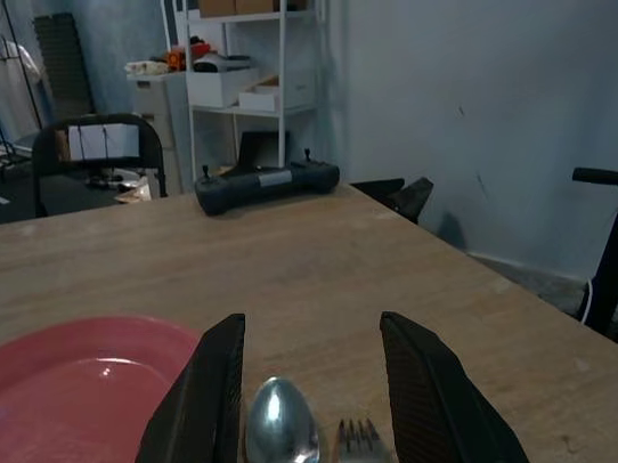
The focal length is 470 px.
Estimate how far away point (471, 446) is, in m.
0.068
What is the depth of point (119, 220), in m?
0.628
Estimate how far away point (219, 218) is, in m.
0.606
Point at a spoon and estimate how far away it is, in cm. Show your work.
Pixel: (283, 451)
Edge pixels: (249, 462), (317, 462)
Size in pixels = 317 - 249 = 68 px
Actual size ≈ 3.6 cm
Distance = focal length · actual size / size in pixels = 470 · 3.6 / 68 = 24.9 cm
